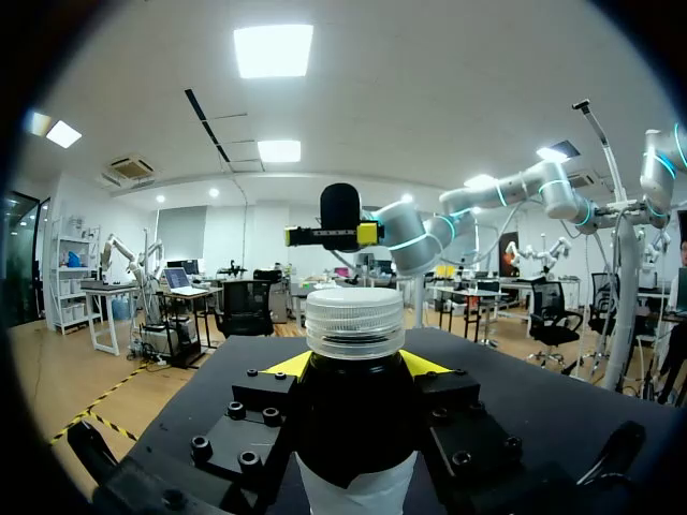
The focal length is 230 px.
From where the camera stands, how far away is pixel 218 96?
4.457ft

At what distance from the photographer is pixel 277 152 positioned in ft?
8.427

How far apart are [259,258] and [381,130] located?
127.98 inches

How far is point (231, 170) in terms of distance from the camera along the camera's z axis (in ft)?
9.653

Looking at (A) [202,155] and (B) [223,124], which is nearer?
(B) [223,124]

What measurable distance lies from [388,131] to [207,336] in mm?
3133

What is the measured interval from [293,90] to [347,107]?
0.553 metres

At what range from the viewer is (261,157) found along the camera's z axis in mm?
2644

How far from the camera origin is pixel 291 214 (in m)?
4.477

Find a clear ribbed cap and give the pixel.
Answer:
(354, 323)

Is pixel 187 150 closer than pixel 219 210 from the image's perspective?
Yes

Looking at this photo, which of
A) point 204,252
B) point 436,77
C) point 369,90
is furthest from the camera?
point 204,252

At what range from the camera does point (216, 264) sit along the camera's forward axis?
4.166 m

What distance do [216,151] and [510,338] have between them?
4.916 meters

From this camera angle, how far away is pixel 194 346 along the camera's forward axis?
197.5 centimetres

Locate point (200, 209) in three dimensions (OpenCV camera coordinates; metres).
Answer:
(-3.258, -1.157, 4.126)

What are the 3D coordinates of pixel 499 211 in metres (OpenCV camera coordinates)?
(3.667, -1.233, 4.568)

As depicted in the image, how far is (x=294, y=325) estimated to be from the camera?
142.47 inches
